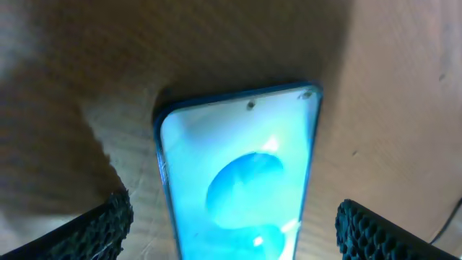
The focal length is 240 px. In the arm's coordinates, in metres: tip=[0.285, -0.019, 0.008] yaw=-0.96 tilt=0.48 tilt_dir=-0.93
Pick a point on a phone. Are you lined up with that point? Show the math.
Phone: pixel (238, 180)
Where the gripper would land: (216, 193)
Offset right in the image ≈ 0.011 m
Offset up in the image ≈ 0.003 m
Image right, in the arm's axes = (cos(yaw), sin(yaw)) = (cos(-0.96), sin(-0.96)) = (0.574, -0.819)
Image up, in the arm's axes = (-sin(yaw), cos(yaw)) = (0.819, 0.574)
Move = offset right × image right + offset up × image up = 0.011 × (0.574, -0.819) + 0.003 × (0.819, 0.574) = (0.009, -0.007) m
Goal = tip + move = (0.285, -0.019) + (0.009, -0.007) = (0.294, -0.026) m
Length of the move = √(0.009² + (-0.007)²) = 0.011 m
Lined up (within 0.02 m)? 0.011 < 0.02, so yes
